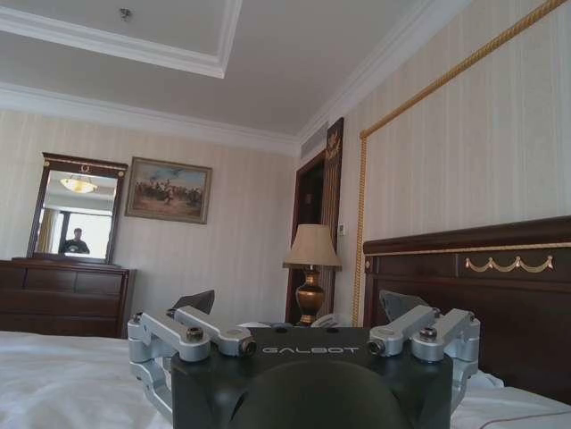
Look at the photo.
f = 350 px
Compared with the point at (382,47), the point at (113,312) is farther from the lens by fifty-six centimetres.
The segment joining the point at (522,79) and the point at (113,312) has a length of three hundred eight centimetres.
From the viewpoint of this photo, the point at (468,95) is one hundred fifty-six centimetres away.
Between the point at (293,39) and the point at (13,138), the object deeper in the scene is the point at (13,138).
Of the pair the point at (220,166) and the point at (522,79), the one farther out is the point at (220,166).
